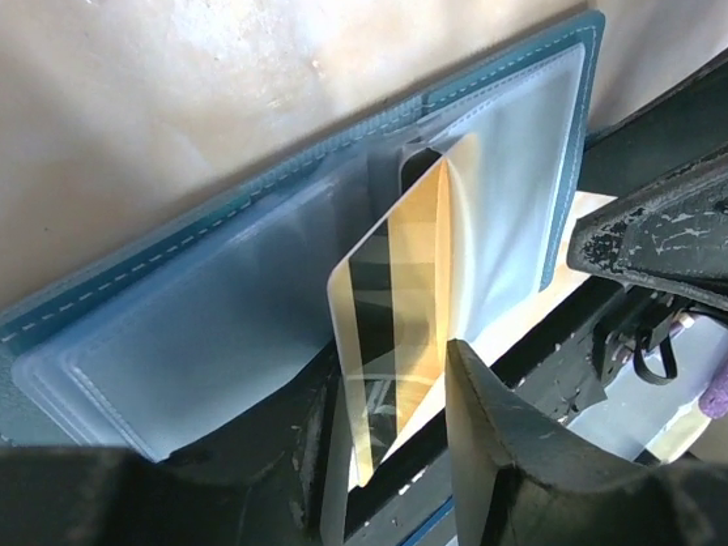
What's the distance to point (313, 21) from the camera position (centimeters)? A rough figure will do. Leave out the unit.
10
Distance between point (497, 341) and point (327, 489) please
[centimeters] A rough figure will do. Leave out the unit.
14
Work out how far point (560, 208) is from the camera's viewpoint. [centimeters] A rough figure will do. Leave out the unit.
18
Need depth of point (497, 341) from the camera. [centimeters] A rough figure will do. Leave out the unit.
22
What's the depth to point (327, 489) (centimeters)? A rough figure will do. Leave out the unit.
10
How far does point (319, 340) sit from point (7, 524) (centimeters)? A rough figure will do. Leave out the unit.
11
